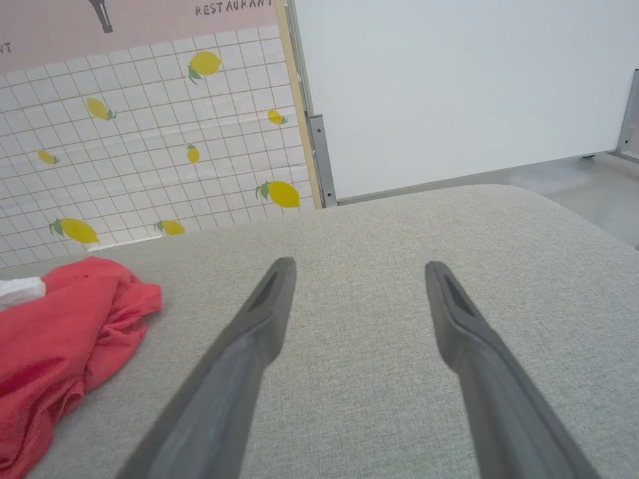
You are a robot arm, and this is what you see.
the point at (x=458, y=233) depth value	0.348 meters.
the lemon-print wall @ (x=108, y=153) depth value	0.880 meters.
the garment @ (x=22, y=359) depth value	0.207 meters.
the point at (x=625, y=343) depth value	0.204 meters.
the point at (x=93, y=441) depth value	0.214 meters.
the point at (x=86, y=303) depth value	0.250 meters.
